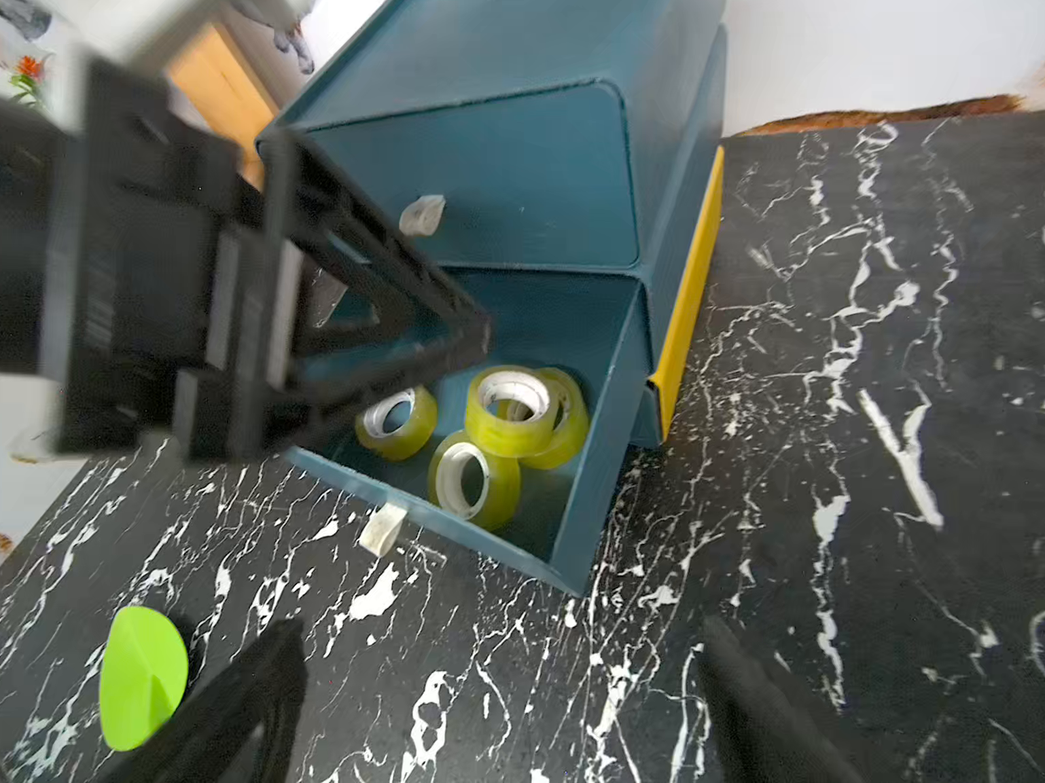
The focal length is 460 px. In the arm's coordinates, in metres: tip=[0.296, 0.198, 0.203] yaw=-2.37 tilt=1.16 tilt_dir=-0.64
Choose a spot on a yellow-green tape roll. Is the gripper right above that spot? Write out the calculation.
Yellow-green tape roll: at (403, 441)
Where the gripper would land: (630, 719)
Offset right in the picture ~ -0.103 m
Offset up in the picture ~ 0.124 m
Picture right, in the arm's axes = (cos(yaw), sin(yaw)) = (cos(-2.37), sin(-2.37)) = (-0.717, -0.697)
Picture up, in the arm's axes = (-sin(yaw), cos(yaw)) = (0.697, -0.717)
Move = offset right * picture right + offset up * picture up = -0.103 * (-0.717, -0.697) + 0.124 * (0.697, -0.717) = (0.160, -0.017) m
Target = tip + move = (0.296, 0.198) + (0.160, -0.017) = (0.456, 0.181) m
Length of the move = sqrt(0.160**2 + (-0.017)**2) = 0.161 m
Lined up (within 0.02 m)? 0.161 >= 0.02, so no
